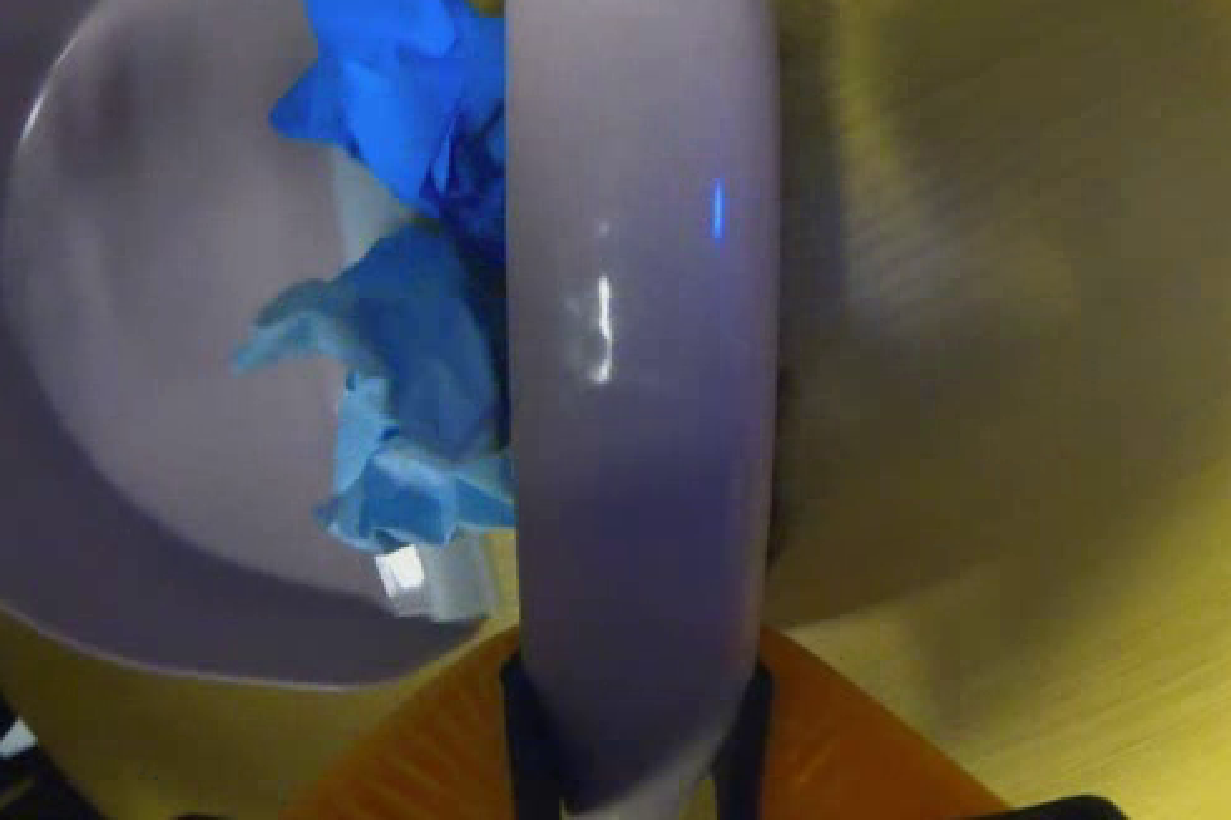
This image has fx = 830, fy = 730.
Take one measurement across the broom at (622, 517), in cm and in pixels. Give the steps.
Physical size ≈ 3.4 cm
Edge pixels: (517, 517), (770, 517)
Apparent size = 770 − 517 = 253 px
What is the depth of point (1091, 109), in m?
0.12
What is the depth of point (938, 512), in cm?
14.2
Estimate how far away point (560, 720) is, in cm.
10.9
